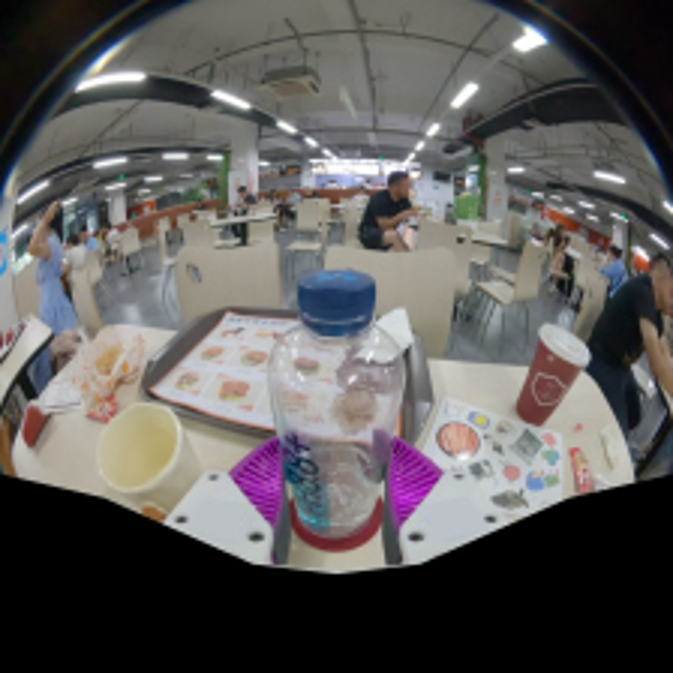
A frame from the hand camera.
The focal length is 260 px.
The red paper cup @ <551, 374> closer than 20 cm to the lens? Reply YES or NO.
NO
Can you estimate how far the point at <350, 238> is from the pale yellow cup @ <139, 452>? Reply in plain English.
I get 274.9 cm.
What's nearer the camera in this picture, the pale yellow cup @ <139, 452> or the point at <214, 359>? Reply in plain English.
Pretty sure it's the pale yellow cup @ <139, 452>.
Is the pale worktop @ <452, 386> more than 80 cm from where the picture was taken? Reply YES or NO.
NO
Range to the wide brown tray @ <169, 365>? Reply in plain English.
I'd estimate 37.5 cm.
